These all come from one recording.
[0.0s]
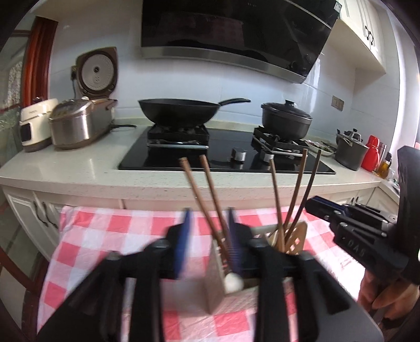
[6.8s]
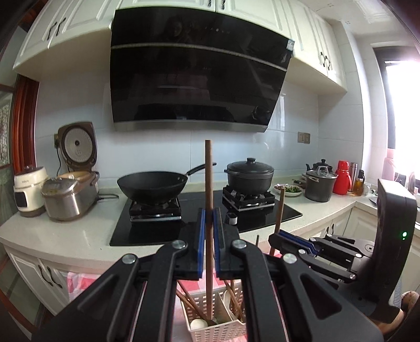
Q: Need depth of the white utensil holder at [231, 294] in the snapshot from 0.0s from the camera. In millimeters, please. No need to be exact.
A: 122
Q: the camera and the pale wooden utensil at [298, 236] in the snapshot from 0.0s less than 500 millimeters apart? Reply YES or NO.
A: YES
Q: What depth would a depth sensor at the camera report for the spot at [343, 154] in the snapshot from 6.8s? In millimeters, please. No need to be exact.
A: 1042
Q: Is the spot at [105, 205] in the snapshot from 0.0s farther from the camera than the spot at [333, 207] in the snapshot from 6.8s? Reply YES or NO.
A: NO
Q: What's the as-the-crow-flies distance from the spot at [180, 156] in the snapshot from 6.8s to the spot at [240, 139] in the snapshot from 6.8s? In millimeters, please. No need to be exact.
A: 415
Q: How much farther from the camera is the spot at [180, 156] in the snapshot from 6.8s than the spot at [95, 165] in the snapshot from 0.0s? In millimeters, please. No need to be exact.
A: 576
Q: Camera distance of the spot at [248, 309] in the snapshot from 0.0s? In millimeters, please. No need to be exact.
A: 203
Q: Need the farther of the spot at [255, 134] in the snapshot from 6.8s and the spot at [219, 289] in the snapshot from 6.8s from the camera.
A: spot at [255, 134] in the snapshot from 6.8s
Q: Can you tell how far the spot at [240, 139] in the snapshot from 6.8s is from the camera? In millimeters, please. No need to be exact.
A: 1059
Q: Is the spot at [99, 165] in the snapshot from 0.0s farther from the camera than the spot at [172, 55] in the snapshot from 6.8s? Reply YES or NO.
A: NO
